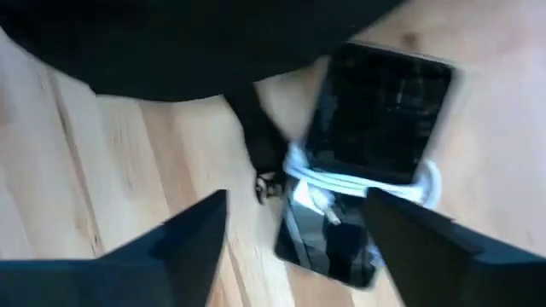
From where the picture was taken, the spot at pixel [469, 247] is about 6.0cm away.
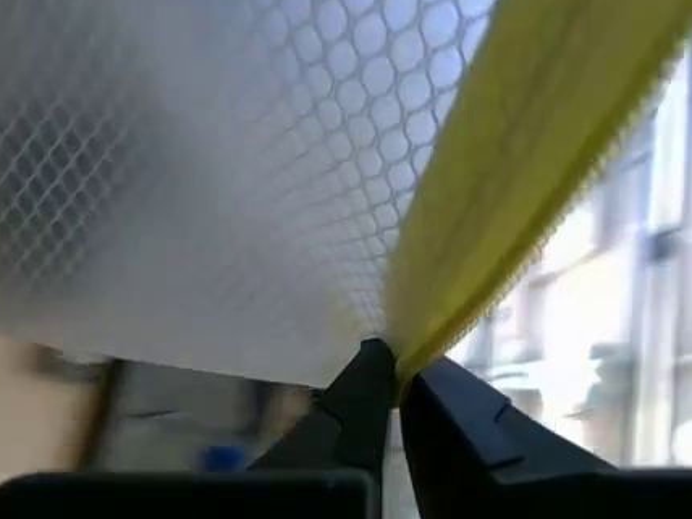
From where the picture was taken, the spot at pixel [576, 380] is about 369.5cm away.
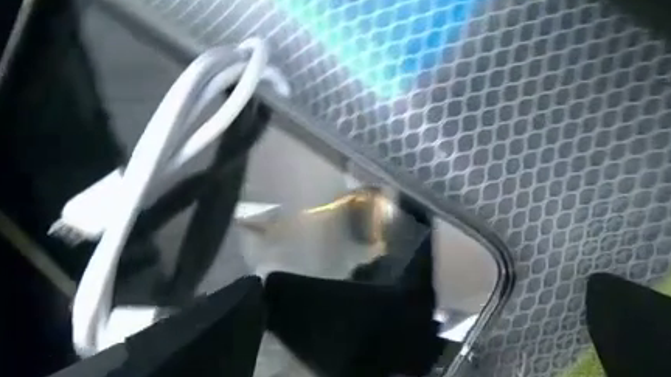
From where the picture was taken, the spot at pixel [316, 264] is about 14.3cm away.
